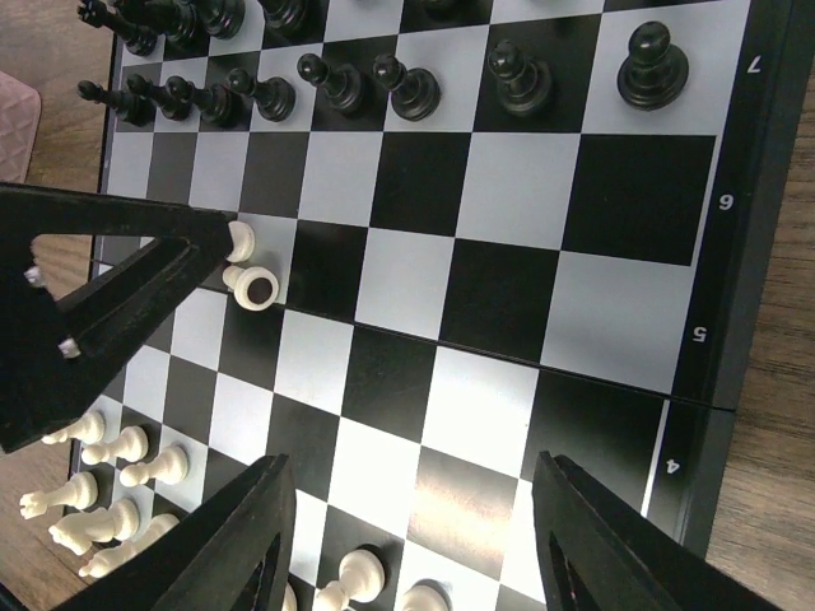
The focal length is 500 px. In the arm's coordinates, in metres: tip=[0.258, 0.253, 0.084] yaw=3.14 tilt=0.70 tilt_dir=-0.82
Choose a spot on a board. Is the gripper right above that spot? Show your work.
Board: pixel (754, 274)
Going straight down, the gripper lands at: (507, 434)
Offset right in the picture ≈ 0.059 m
Offset up in the picture ≈ 0.043 m
Picture right, in the arm's axes = (cos(yaw), sin(yaw)) = (cos(3.14), sin(3.14)) = (-1.000, 0.002)
Picture up, in the arm's axes = (-sin(yaw), cos(yaw)) = (-0.002, -1.000)
Move = offset right × picture right + offset up × picture up = 0.059 × (-1.000, 0.002) + 0.043 × (-0.002, -1.000) = (-0.059, -0.043) m
New position = tip + move = (0.258, 0.253) + (-0.059, -0.043) = (0.199, 0.210) m
Distance to move = √((-0.059)² + (-0.043)²) = 0.073 m
Lined up (within 0.02 m)? 0.073 ≥ 0.02, so no
